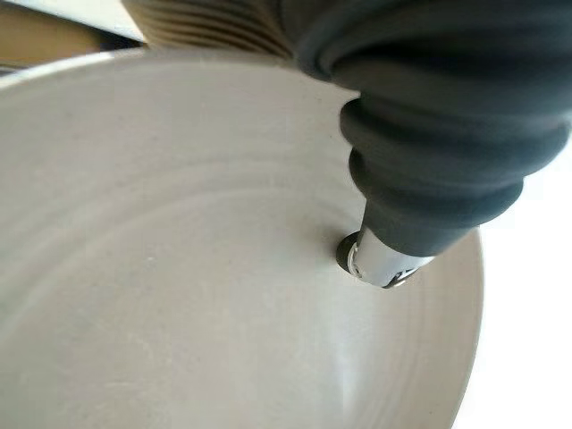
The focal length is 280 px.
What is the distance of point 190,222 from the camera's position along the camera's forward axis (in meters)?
0.12

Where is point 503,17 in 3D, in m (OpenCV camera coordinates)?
(0.034, -0.034, 0.044)

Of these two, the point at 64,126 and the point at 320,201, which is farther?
the point at 320,201

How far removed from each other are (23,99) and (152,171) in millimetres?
38

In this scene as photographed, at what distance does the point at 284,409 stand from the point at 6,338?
106 millimetres

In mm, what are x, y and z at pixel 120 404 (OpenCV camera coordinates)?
(-63, 63, 102)

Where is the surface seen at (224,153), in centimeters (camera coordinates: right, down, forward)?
(-2.7, -3.0, 11.0)

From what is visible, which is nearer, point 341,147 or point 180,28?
point 180,28

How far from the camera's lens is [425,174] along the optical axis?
0.209 feet

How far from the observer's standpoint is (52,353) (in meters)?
0.10

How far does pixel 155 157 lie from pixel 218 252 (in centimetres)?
4.4

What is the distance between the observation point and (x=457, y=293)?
15.3cm

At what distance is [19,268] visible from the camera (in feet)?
0.29

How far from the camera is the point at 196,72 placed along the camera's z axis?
0.09 meters

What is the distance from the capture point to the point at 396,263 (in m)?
0.09

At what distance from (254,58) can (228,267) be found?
80 mm

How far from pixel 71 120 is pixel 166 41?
0.123 feet

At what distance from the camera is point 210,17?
81 millimetres

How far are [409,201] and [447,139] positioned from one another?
0.02 meters

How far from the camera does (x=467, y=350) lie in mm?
153
